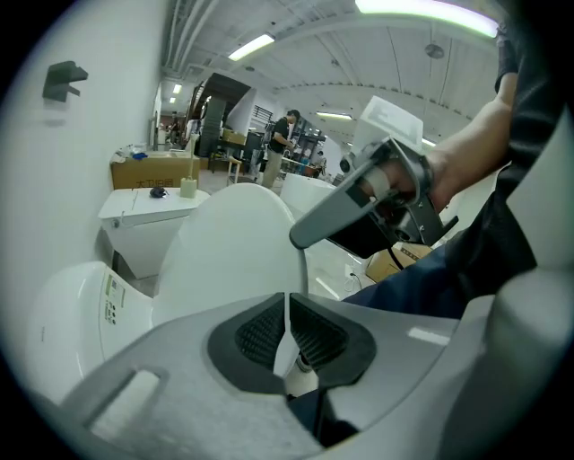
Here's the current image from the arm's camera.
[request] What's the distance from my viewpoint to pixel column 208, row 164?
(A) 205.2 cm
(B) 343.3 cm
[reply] (B)
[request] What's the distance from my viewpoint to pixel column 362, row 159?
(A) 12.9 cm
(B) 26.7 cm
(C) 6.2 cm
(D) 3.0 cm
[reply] (A)
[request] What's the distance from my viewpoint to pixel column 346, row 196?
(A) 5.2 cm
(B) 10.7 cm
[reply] (B)
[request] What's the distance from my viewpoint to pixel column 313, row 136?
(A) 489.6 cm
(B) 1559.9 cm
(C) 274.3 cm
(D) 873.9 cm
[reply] (A)
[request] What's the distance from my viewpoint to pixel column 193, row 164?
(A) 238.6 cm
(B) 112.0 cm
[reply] (B)
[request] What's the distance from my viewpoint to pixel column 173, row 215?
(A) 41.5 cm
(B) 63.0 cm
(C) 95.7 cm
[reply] (B)
